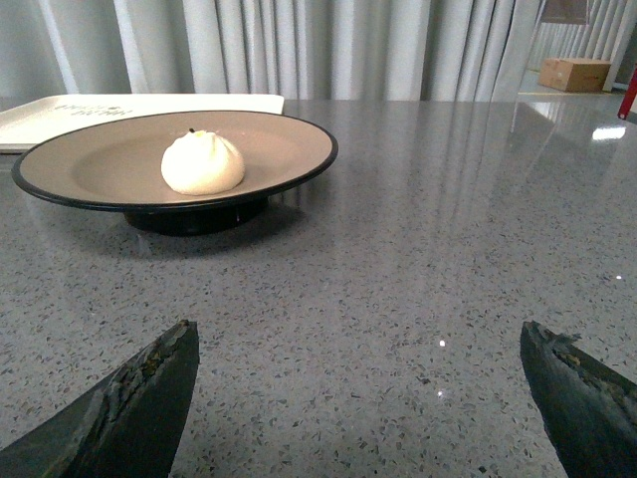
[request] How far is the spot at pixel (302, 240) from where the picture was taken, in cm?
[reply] 27.2cm
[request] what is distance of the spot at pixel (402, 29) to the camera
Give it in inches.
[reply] 25.8in
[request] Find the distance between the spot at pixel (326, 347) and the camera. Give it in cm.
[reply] 18.6cm
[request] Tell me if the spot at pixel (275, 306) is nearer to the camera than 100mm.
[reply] no
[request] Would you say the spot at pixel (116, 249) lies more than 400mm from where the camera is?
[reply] no
